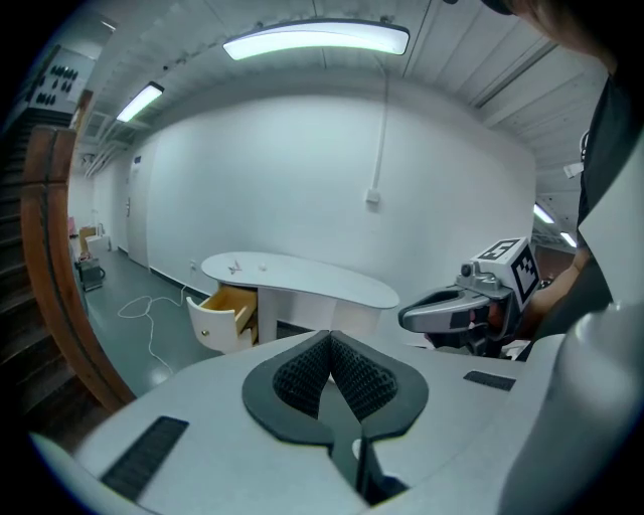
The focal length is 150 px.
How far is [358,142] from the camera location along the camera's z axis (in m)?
1.011

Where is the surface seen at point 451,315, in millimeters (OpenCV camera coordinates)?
(135, 64, 131)

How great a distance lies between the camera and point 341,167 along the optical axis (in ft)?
3.514

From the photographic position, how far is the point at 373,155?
1.021 meters

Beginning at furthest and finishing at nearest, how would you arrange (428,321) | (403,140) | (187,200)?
(187,200) > (403,140) > (428,321)

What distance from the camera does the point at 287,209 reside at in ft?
3.898

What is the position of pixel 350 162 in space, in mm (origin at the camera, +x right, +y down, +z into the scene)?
(188, -725, 1055)

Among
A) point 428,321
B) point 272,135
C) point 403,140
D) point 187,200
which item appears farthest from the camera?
point 187,200

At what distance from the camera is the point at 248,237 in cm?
127.7

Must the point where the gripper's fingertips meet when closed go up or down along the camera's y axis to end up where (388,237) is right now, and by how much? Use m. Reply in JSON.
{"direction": "up", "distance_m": 0.200}

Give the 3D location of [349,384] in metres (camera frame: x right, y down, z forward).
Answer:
(0.014, 0.079, 0.076)

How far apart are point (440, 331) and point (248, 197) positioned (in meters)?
1.470

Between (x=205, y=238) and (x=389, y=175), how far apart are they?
5.966 ft

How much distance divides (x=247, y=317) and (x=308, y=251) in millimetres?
690

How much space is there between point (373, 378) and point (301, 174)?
129.4cm

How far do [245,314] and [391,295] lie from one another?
2.696 ft

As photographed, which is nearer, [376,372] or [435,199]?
[376,372]

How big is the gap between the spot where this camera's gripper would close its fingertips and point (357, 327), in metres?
0.923

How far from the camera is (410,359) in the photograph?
6.0cm

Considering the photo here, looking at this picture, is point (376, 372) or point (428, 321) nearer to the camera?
point (376, 372)

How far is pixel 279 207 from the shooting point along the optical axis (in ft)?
3.911

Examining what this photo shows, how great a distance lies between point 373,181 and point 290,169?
0.668 m

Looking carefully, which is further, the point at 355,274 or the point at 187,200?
the point at 187,200

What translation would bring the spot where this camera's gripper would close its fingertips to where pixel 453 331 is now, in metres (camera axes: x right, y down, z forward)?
(0.133, 0.030, 0.019)

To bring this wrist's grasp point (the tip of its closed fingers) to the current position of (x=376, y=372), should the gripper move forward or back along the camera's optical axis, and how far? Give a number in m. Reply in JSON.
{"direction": "back", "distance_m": 0.049}

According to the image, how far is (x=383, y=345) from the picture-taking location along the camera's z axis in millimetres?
81

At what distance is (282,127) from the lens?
104.3 centimetres
